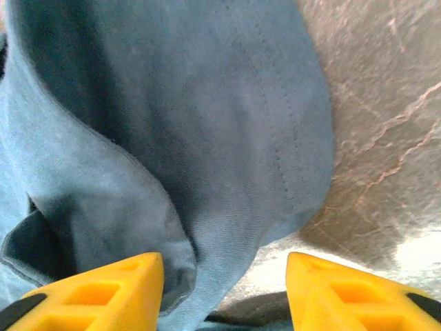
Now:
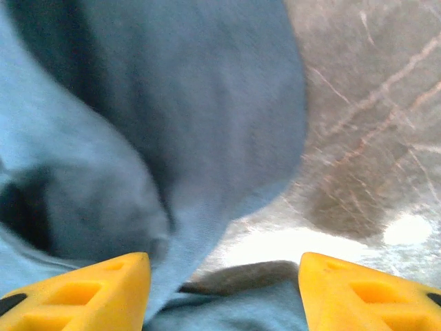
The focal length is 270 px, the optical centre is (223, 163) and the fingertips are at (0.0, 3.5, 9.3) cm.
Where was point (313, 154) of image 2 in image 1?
[343, 175]
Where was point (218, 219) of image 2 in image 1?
[243, 246]
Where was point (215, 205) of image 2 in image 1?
[240, 231]
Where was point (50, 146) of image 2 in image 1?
[72, 177]
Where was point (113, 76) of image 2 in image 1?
[132, 106]
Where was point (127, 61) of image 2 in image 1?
[145, 89]
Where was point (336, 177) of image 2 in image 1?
[371, 199]
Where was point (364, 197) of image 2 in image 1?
[405, 220]
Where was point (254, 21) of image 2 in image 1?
[272, 39]
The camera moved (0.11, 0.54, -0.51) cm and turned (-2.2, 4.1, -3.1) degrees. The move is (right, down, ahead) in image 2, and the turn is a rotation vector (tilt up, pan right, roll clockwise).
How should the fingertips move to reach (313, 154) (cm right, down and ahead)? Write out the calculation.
In image 1: (343, 175)
Lens distortion: small
Corrected for the turn = (343, 175) rotated by (2.2, -4.1, 3.1) degrees = (320, 170)
Disparity in y = 170 − 154 = 16 px
Pixels from centre = 170 − 163 = 7 px
Depth = (focal length × move down − pixels from centre × move ahead) / disparity = (270 × 0.54 − 7 × (-0.51)) / 16 = (145.8 − (-3.57)) / 16 = 149.37 / 16 = 9.3 cm
Right of the camera = (x − centre x) × depth / focal length = (313 − 223) × 9.3 / 270 = 3.1 cm
Down from the camera = (y − centre y) × depth / focal length = (154 − 163) × 9.3 / 270 = -0.3 cm
From the fingertips = (right, down, depth) − fingertips = (3.1, -0.3, 9.3) − (0.0, 3.5, 9.3) = (3.1, -3.8, 0.0) cm
Between the fingers? no
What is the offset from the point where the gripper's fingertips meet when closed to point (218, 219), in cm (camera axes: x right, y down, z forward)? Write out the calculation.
In image 1: (243, 246)
Lens distortion: small
Corrected for the turn = (243, 246) rotated by (2.2, -4.1, 3.1) degrees = (219, 235)
Disparity in y = 235 − 219 = 16 px
Pixels from centre = 235 − 163 = 72 px
Depth = (focal length × move down − pixels from centre × move ahead) / disparity = (270 × 0.54 − 72 × (-0.51)) / 16 = (145.8 − (-36.72)) / 16 = 182.52 / 16 = 11.4 cm
Right of the camera = (x − centre x) × depth / focal length = (218 − 223) × 11.4 / 270 = -0.2 cm
Down from the camera = (y − centre y) × depth / focal length = (219 − 163) × 11.4 / 270 = 2.4 cm
From the fingertips = (right, down, depth) − fingertips = (-0.2, 2.4, 11.4) − (0.0, 3.5, 9.3) = (-0.2, -1.1, 2.1) cm
Between the fingers? no
